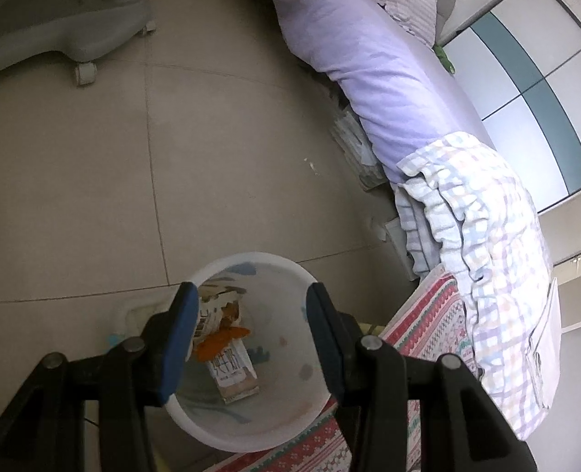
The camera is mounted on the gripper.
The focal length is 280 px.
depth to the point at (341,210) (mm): 836
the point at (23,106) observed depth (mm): 353
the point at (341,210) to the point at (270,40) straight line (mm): 770
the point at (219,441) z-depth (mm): 180
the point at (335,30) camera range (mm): 657
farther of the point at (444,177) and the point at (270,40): point at (270,40)
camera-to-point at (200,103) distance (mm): 649
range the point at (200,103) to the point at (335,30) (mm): 452
